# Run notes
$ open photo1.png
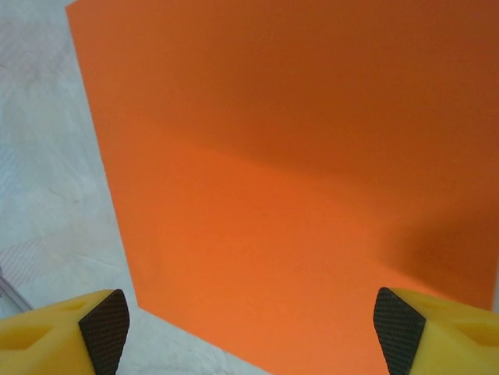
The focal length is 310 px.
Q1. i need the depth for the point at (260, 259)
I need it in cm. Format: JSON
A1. {"result_cm": 13.9}

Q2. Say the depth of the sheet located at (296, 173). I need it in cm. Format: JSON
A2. {"result_cm": 11.5}

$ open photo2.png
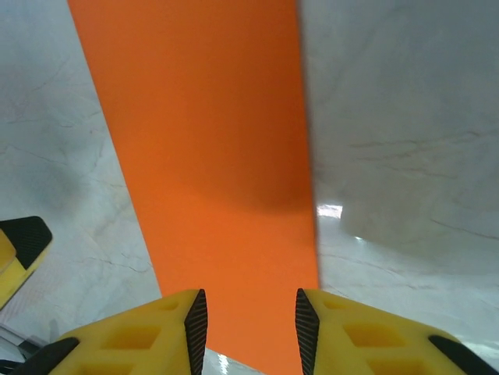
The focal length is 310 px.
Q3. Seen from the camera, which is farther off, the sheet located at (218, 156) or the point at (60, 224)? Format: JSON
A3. {"result": "point at (60, 224)"}

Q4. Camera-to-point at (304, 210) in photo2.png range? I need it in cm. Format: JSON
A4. {"result_cm": 11.0}

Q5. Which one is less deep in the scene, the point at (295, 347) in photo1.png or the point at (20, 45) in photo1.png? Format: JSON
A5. {"result": "point at (295, 347) in photo1.png"}

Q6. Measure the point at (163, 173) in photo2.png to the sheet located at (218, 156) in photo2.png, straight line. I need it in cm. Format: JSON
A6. {"result_cm": 3.4}

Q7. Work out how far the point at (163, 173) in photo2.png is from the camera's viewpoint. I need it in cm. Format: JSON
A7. {"result_cm": 13.9}

